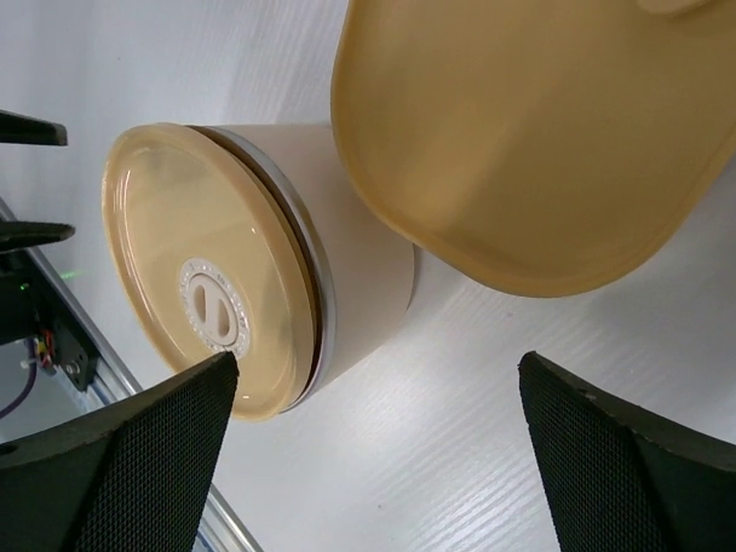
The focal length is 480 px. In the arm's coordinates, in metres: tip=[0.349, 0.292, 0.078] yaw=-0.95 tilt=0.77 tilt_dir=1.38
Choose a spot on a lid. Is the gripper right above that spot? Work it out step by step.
Lid: pixel (213, 272)
Spot straight below the gripper: (459, 302)
Gap right in the picture ≈ -0.069 m
Gap up in the picture ≈ 0.017 m
Picture right, in the arm's axes = (cos(yaw), sin(yaw)) = (cos(-0.95), sin(-0.95)) = (0.582, -0.813)
Picture up, in the arm's axes = (-sin(yaw), cos(yaw)) = (0.813, 0.582)
Move = gap right × picture right + gap up × picture up = -0.069 × (0.582, -0.813) + 0.017 × (0.813, 0.582) = (-0.026, 0.066) m
Target = tip + move = (0.349, 0.292) + (-0.026, 0.066) = (0.323, 0.358) m
Distance to move = √((-0.026)² + 0.066²) = 0.071 m
Lined up (within 0.02 m)? 0.071 ≥ 0.02, so no
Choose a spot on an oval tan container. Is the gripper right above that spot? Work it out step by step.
Oval tan container: pixel (248, 248)
Spot straight below the gripper: (459, 302)
Gap right in the picture ≈ -0.045 m
Gap up in the picture ≈ 0.031 m
Picture right, in the arm's axes = (cos(yaw), sin(yaw)) = (cos(-0.95), sin(-0.95)) = (0.582, -0.813)
Picture up, in the arm's axes = (-sin(yaw), cos(yaw)) = (0.813, 0.582)
Move = gap right × picture right + gap up × picture up = -0.045 × (0.582, -0.813) + 0.031 × (0.813, 0.582) = (-0.001, 0.055) m
Target = tip + move = (0.349, 0.292) + (-0.001, 0.055) = (0.348, 0.347) m
Distance to move = √((-0.001)² + 0.055²) = 0.055 m
Lined up (within 0.02 m)? 0.055 ≥ 0.02, so no
